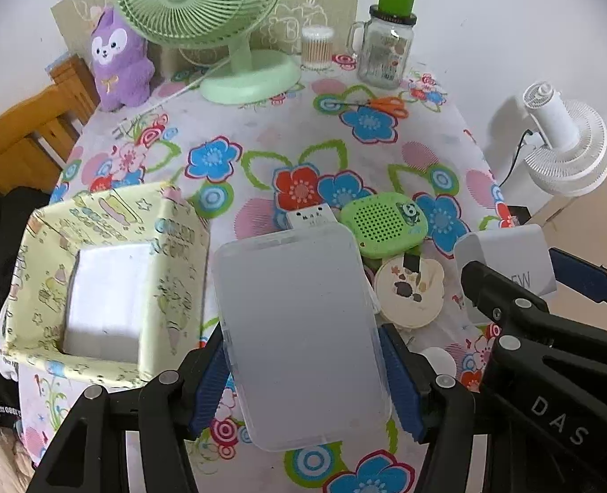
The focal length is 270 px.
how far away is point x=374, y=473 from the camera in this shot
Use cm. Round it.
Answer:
approximately 18 cm
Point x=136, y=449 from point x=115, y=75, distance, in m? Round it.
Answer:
approximately 0.56 m
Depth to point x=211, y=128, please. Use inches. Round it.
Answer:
approximately 14 in
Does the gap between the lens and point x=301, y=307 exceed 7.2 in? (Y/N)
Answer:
N
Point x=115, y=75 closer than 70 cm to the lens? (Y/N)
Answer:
Y
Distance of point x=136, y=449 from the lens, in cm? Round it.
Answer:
approximately 18 cm
